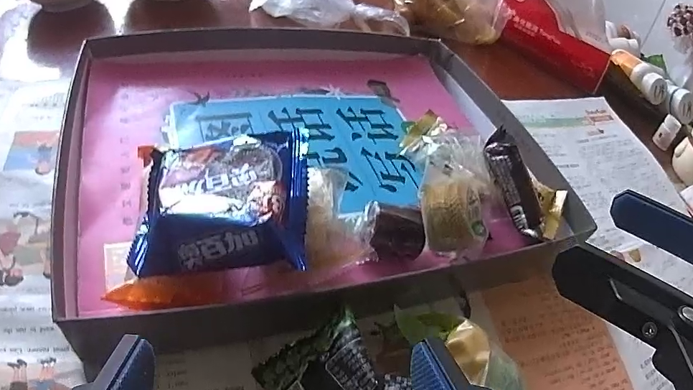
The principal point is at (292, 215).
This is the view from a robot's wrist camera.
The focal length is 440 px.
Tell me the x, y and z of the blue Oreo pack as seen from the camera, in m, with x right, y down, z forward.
(-0.023, -0.009, 0.169)
